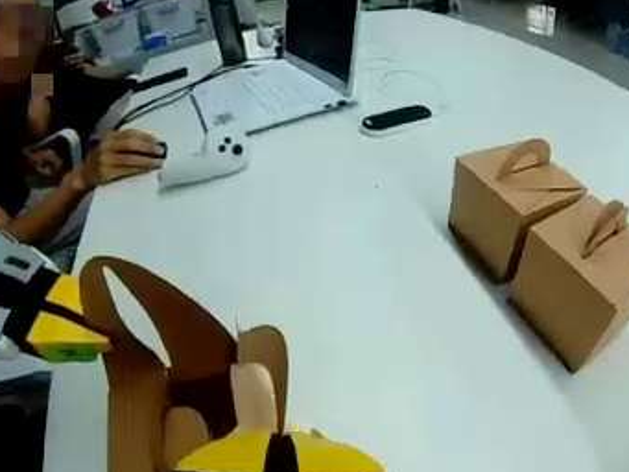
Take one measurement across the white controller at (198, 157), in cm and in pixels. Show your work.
Actual span ≈ 12.1 cm
Endpoints: (163, 166), (248, 146)
Span in pixels = √((248 - 163)² + (166 - 146)²) = 87 px
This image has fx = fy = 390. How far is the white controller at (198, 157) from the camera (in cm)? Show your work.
Depth = focal length · actual span / span in pixels = 390 · 12.1 / 87 = 54.2 cm
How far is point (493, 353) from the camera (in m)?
0.269
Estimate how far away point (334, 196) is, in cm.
45.2
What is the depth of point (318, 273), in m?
0.367
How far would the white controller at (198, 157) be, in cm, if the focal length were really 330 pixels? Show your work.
Depth = focal length · actual span / span in pixels = 330 · 12.1 / 87 = 45.9 cm
